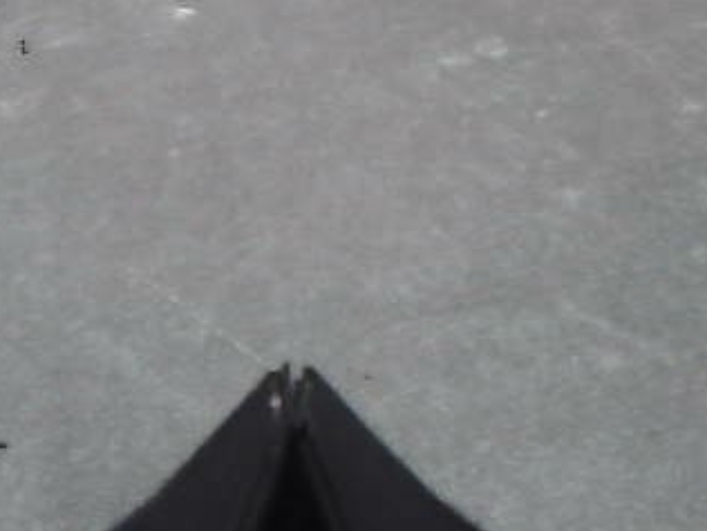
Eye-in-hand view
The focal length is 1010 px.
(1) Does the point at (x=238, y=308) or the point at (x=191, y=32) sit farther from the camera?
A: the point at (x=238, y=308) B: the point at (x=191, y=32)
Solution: B
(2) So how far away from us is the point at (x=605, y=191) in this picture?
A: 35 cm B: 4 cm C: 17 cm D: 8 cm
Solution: A
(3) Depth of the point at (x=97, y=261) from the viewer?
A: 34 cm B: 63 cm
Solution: A
